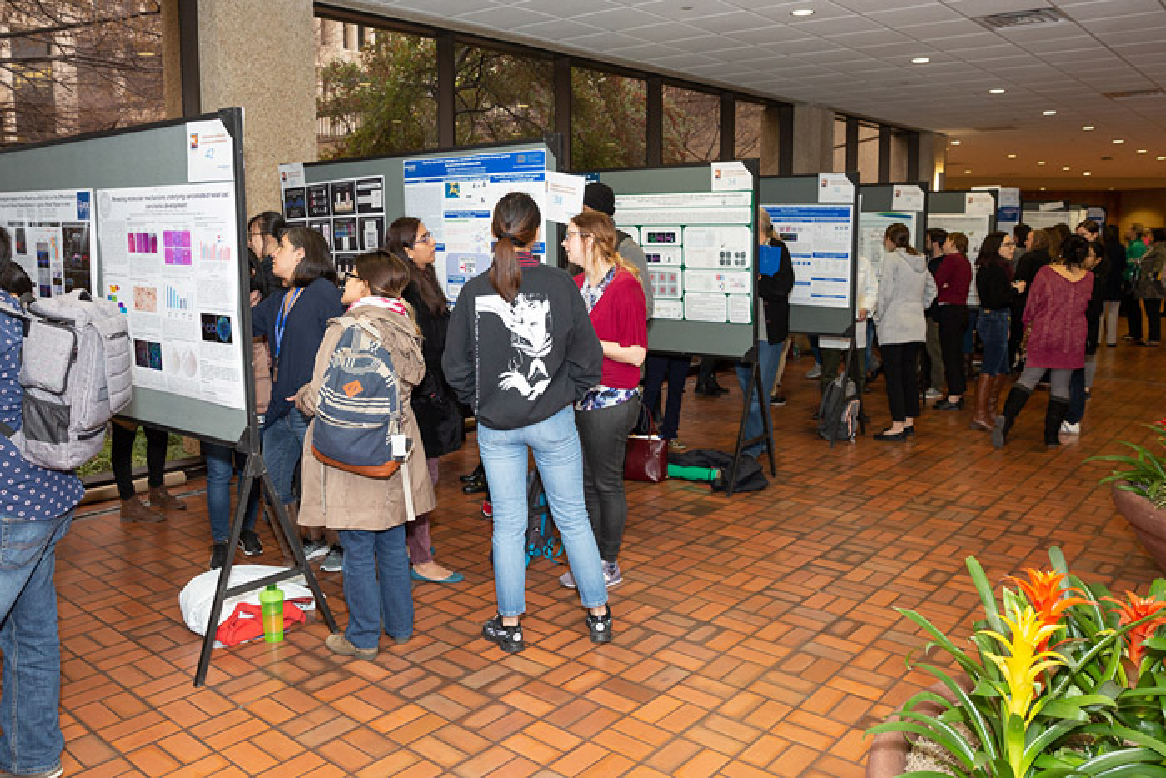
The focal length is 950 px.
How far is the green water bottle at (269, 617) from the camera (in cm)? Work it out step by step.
Opposite edges: (271, 584), (271, 643)
True size ≈ 22.5 cm
Size in the image = 643 - 584 = 59 px
Distance from the camera = focal length × true size / size in the image = 950 × 22.5 / 59 = 362.3 cm
